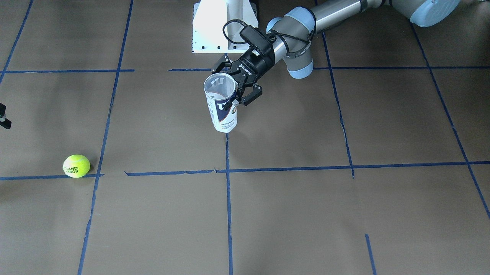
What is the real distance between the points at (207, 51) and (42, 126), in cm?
61.7
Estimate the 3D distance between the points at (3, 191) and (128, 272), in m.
0.455
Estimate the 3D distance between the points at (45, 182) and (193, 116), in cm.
48.3
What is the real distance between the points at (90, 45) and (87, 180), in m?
0.543
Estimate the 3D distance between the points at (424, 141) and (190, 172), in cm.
80.1
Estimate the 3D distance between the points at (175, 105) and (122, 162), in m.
0.256
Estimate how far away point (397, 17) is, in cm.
114.8
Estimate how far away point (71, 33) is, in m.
1.024
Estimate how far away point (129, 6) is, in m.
1.102
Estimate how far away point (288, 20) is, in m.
0.666
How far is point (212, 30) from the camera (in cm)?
104.5
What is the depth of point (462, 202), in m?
0.822
